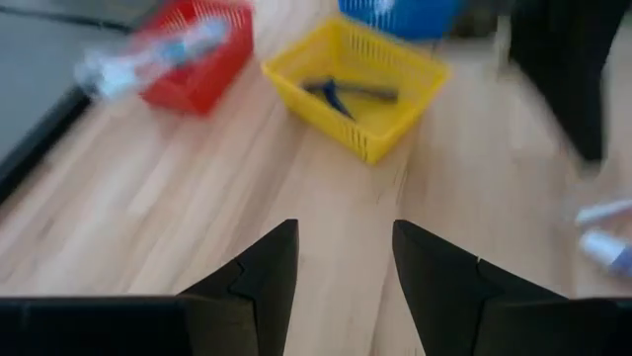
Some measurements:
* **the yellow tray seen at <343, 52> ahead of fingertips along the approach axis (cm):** 30
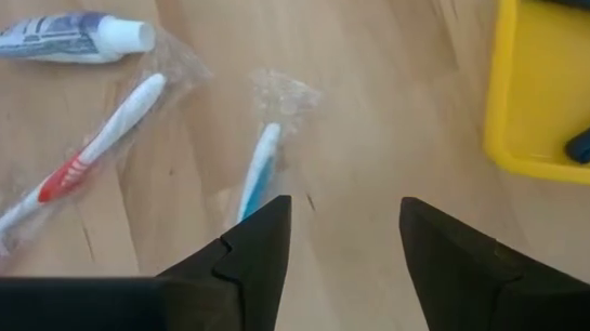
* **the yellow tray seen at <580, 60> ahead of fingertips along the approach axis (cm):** 6
